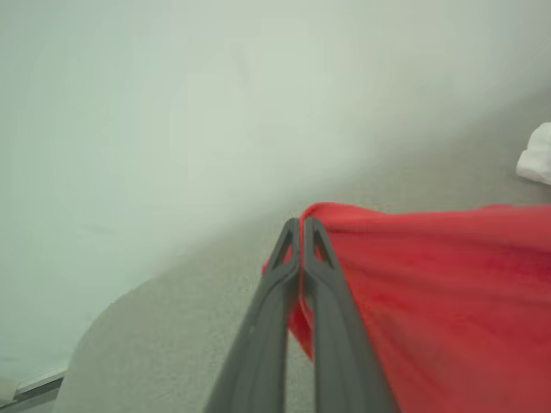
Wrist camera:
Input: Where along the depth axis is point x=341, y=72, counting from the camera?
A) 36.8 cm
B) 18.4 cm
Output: A
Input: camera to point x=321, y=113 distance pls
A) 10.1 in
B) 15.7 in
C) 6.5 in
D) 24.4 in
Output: B
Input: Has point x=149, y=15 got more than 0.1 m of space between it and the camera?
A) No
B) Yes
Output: B
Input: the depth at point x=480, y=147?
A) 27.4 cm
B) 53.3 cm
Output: A
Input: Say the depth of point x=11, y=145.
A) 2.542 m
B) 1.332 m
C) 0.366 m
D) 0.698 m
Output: C
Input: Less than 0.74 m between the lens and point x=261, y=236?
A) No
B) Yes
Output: B
